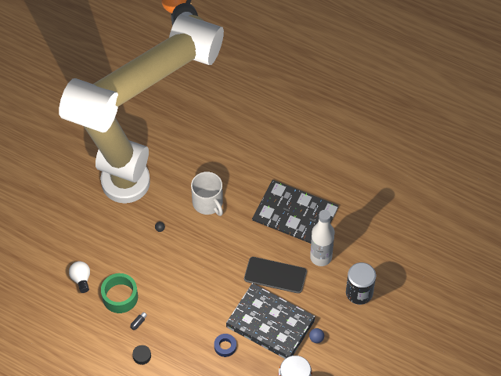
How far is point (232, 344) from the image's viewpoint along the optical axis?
3769 millimetres

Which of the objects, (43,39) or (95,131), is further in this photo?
(43,39)

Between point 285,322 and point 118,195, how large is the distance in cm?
60.0

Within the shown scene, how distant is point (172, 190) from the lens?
4.03 meters

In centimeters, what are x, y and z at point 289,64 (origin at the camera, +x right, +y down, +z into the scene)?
(11.5, -36.5, 425.2)

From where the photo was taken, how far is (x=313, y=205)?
3.99 metres

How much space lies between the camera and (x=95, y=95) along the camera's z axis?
3.47 m

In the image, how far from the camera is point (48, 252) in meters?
3.93

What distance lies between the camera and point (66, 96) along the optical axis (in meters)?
3.48

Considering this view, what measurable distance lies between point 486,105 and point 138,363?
4.184 ft

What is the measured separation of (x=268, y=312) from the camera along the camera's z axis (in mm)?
3801

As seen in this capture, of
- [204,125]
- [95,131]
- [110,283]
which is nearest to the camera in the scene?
[95,131]

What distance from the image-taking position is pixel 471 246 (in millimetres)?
3939

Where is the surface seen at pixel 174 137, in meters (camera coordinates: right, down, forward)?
(-0.219, -0.145, 4.121)

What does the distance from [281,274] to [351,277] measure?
216mm

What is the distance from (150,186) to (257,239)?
13.52 inches

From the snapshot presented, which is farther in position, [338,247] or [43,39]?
[43,39]
